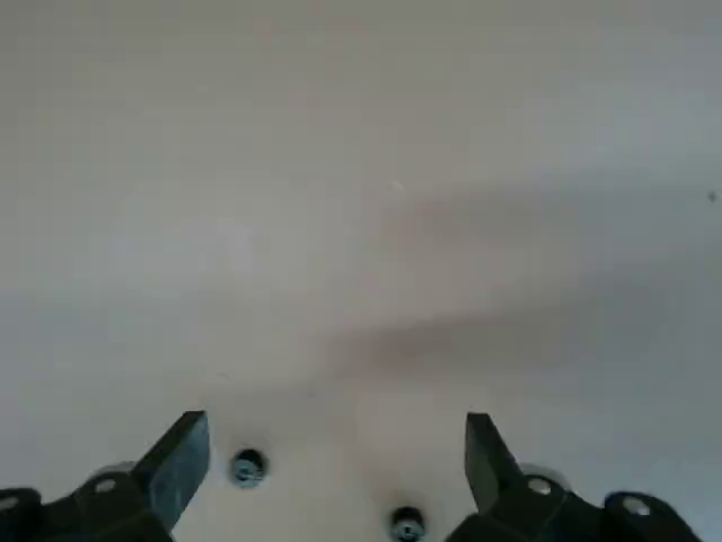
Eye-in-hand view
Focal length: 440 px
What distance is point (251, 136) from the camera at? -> Approx. 0.257 metres.
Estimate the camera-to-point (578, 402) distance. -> Approx. 0.258 metres.
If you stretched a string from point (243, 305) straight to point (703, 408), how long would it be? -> Approx. 0.279 metres.
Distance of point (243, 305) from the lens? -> Approx. 0.268 metres.
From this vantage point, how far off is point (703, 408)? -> Approx. 0.253 metres.
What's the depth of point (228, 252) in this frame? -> Approx. 0.265 metres.
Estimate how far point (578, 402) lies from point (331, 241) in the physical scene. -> Approx. 0.175 metres.
